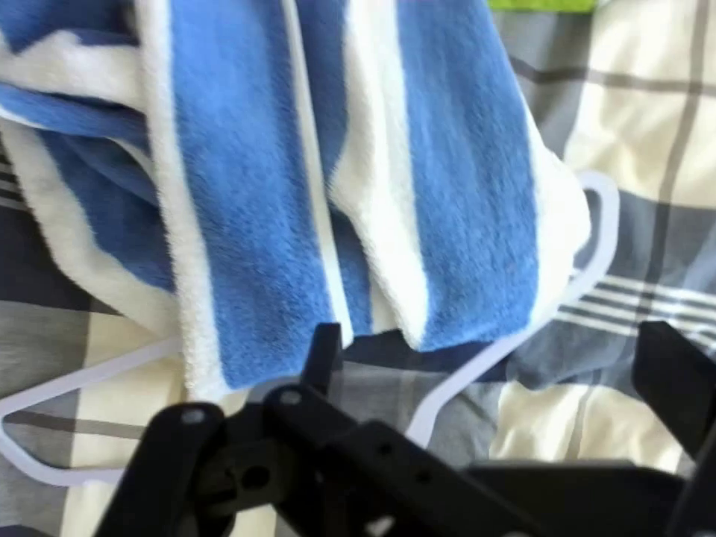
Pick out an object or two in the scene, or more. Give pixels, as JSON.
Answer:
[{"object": "garment", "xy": [252, 186]}, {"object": "hanger", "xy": [464, 377]}]

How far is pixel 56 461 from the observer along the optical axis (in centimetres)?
37.9

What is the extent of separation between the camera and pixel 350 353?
1.199ft

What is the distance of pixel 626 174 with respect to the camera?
1.149 feet

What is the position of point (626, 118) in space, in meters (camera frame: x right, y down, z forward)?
(0.174, -0.097, 0.346)

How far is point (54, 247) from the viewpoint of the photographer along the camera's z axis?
0.32 metres

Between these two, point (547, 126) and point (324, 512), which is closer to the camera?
point (324, 512)

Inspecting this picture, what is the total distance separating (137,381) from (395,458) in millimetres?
329

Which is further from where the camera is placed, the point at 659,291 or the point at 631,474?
the point at 659,291

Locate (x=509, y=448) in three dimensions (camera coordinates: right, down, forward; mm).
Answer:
(107, 128, 381)

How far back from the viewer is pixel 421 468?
8.6 centimetres

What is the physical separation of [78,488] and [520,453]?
30.4cm

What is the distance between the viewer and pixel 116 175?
0.31 m

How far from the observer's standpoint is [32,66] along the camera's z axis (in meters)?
0.27

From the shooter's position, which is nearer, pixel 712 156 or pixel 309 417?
pixel 309 417

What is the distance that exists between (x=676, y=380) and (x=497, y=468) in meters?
0.07

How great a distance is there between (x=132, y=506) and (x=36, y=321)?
0.33 meters

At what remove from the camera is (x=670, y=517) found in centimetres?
8.0
